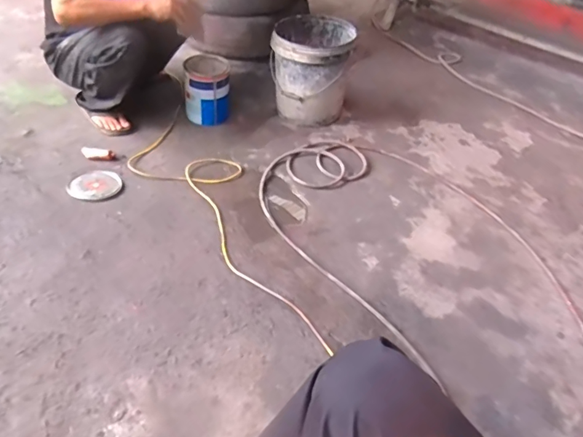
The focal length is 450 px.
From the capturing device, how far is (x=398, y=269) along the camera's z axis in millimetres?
1240

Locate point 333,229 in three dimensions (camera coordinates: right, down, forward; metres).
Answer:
(0.120, 0.033, 1.319)

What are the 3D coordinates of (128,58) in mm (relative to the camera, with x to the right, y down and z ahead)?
(-503, -493, 1384)

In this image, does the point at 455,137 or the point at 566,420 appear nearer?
the point at 566,420

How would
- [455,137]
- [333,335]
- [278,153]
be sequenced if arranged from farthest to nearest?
[455,137], [278,153], [333,335]

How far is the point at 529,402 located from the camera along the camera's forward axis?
0.994 metres

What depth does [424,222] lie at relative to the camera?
1.382m

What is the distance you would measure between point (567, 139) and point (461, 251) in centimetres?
83.1

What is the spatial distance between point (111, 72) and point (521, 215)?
1345 mm

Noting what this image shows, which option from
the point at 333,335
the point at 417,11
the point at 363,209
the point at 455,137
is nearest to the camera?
the point at 333,335

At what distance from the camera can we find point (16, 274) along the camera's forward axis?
3.501ft

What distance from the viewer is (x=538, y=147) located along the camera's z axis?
1.698 metres

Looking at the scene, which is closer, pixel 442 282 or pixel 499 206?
pixel 442 282

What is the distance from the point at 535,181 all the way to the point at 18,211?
1.610 metres

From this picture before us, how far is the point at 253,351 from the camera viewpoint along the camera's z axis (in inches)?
39.63

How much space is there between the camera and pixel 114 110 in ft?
5.124

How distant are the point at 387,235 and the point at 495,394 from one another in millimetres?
497

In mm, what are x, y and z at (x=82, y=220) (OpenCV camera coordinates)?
(-581, 7, 1230)

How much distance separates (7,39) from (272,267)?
1.665 meters

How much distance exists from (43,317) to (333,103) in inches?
46.10

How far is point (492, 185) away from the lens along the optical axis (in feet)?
4.978

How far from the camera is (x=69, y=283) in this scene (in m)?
1.064

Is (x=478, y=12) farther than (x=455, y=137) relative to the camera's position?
Yes
